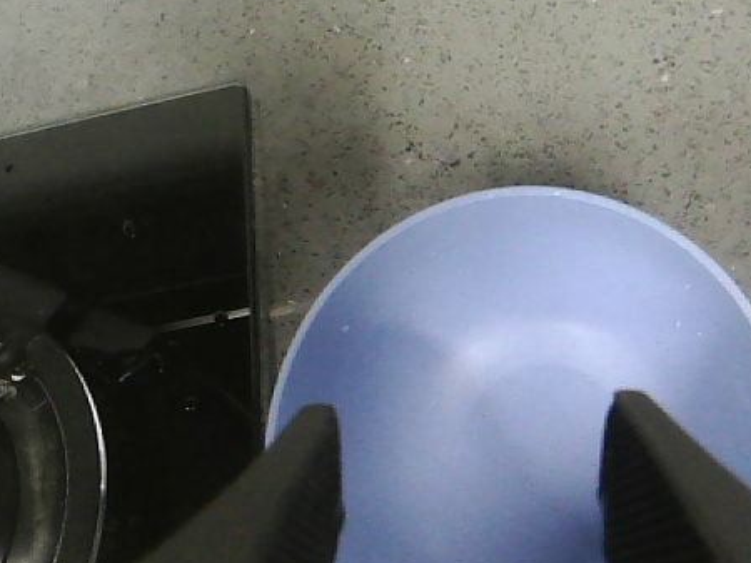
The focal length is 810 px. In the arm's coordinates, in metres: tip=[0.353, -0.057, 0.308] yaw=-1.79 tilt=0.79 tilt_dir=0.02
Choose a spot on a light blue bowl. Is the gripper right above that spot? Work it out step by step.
Light blue bowl: at (471, 348)
Going straight down, the gripper lands at: (604, 525)
Gap right in the image ≈ -0.043 m
Gap up in the image ≈ 0.063 m
Image right, in the arm's axes = (cos(yaw), sin(yaw)) = (cos(-1.79), sin(-1.79)) = (-0.217, -0.976)
Image up, in the arm's axes = (-sin(yaw), cos(yaw)) = (0.976, -0.217)
Move = gap right × image right + gap up × image up = -0.043 × (-0.217, -0.976) + 0.063 × (0.976, -0.217) = (0.071, 0.028) m
Target = tip + move = (0.353, -0.057) + (0.071, 0.028) = (0.424, -0.029) m
Length of the move = √(0.071² + 0.028²) = 0.076 m
Lined up (within 0.02 m)? 0.076 ≥ 0.02, so no
